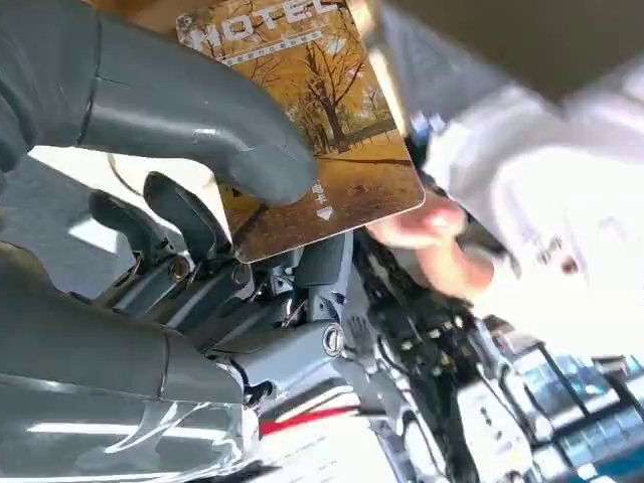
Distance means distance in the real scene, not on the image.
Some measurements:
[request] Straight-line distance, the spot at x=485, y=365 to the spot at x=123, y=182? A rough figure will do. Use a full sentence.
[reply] The distance separating the spot at x=485, y=365 and the spot at x=123, y=182 is roughly 2.0 meters.
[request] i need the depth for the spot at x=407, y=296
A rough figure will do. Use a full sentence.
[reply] Along the camera's viewing axis, the spot at x=407, y=296 is 2.2 meters out.
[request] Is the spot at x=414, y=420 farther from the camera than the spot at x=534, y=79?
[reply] yep
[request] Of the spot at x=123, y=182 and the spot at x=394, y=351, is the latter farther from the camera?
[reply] yep
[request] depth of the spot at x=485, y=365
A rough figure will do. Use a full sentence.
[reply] From the lens, the spot at x=485, y=365 is about 2.0 meters away.
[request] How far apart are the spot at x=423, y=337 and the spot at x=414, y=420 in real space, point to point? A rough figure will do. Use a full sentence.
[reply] A string stretched from the spot at x=423, y=337 to the spot at x=414, y=420 would measure 0.4 meters.
